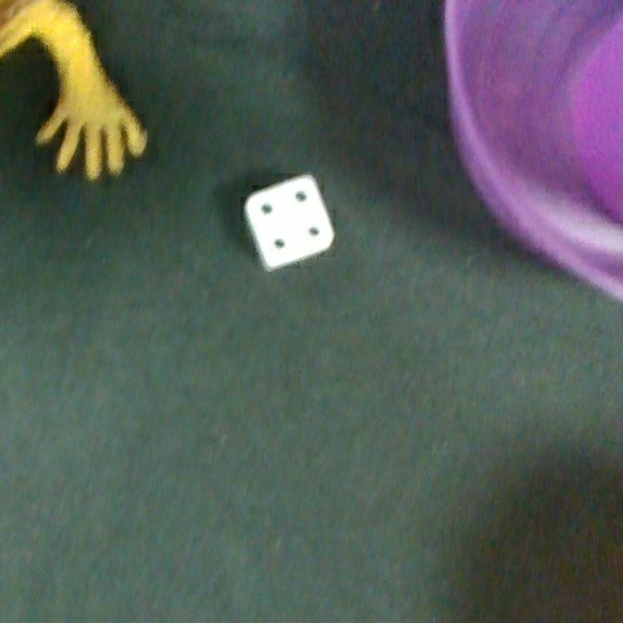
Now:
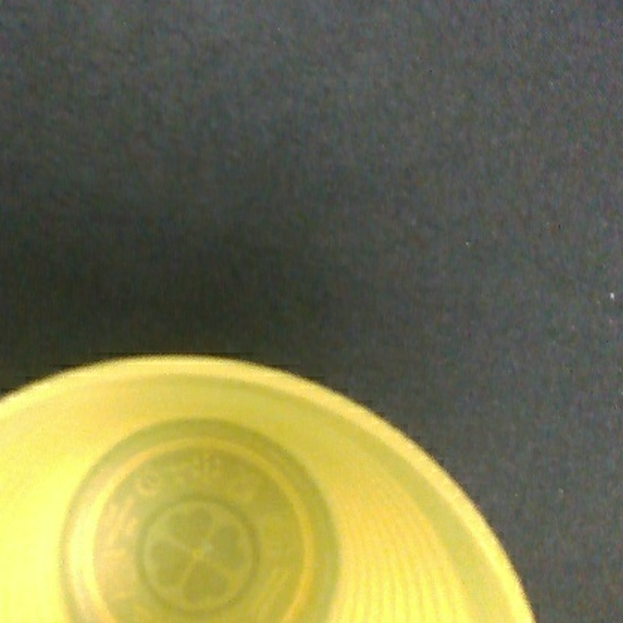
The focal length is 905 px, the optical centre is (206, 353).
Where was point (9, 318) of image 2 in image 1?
out of view
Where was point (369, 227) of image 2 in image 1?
out of view
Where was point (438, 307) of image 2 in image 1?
out of view
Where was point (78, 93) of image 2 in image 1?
out of view
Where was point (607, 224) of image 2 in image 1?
out of view
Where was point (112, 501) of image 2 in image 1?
out of view
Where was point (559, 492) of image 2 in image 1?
out of view
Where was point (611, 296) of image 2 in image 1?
out of view
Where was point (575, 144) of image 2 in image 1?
out of view
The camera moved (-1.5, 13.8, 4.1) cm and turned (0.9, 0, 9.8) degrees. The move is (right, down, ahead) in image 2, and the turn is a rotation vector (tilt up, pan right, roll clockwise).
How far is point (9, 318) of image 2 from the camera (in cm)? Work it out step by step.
Match in image 1: out of view, so can't triangulate
Depth: about 18.0 cm
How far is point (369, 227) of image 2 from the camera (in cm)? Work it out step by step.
Match in image 1: out of view, so can't triangulate
Depth: about 17.8 cm
